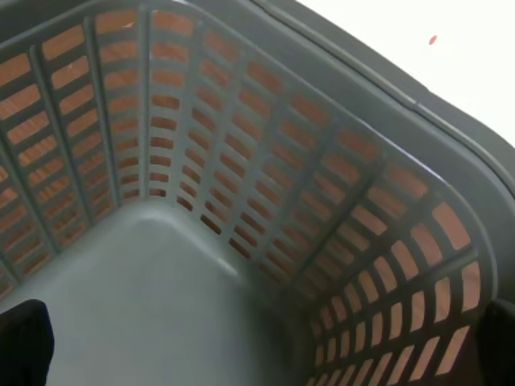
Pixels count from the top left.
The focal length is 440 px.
the grey basket near 112,116 lateral offset from jaws (inches) = 4.0 to the left
remaining stroke from the jaw tips to the grey basket near 112,116 (inches) = 8.4
